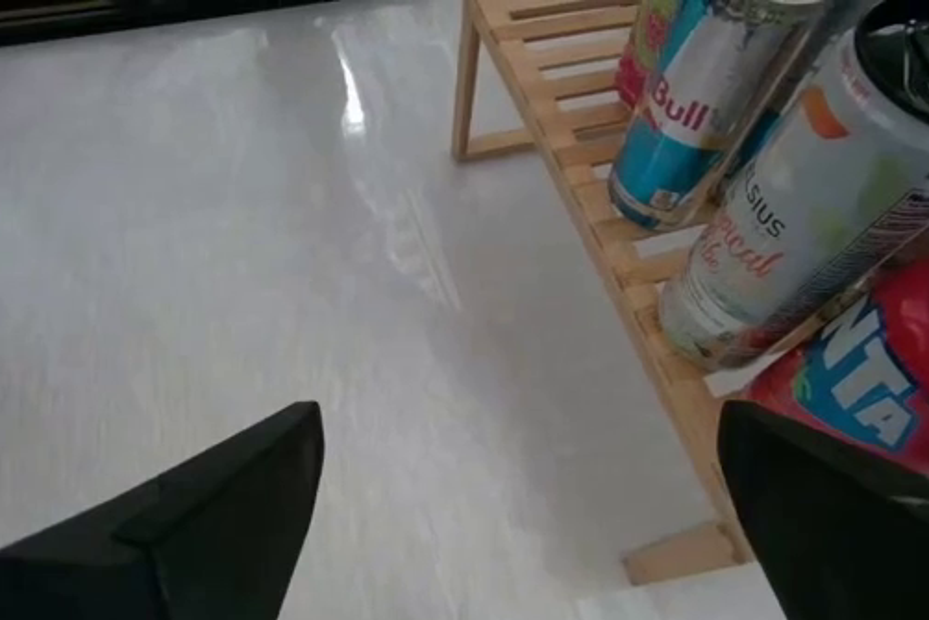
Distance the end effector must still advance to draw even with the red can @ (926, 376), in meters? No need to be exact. About 0.06 m
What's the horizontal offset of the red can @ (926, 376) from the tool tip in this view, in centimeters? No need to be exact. 12 cm to the right
